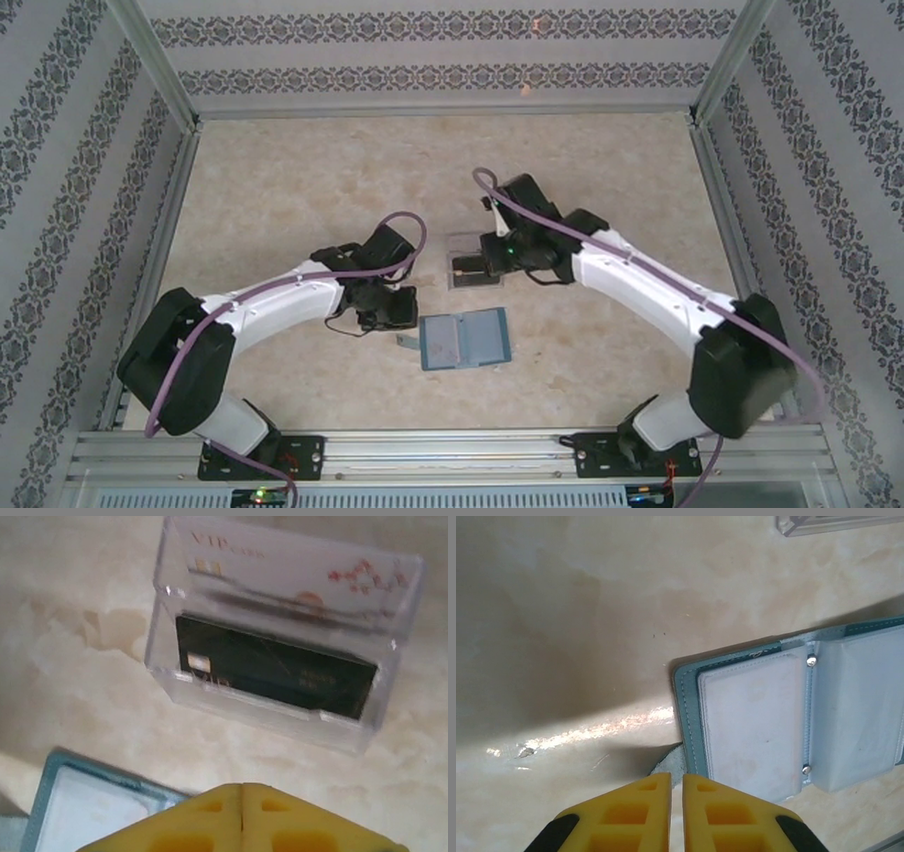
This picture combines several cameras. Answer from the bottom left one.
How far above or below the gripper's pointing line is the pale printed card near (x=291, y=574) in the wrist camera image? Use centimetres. Up 2 cm.
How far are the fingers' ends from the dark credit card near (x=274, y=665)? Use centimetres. 10 cm.
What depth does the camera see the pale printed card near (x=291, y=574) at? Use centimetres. 18 cm.
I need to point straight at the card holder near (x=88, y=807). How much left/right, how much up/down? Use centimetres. Left 8 cm, down 11 cm.
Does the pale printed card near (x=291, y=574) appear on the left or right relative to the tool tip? Right.
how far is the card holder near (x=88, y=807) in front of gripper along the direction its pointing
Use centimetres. 10 cm.
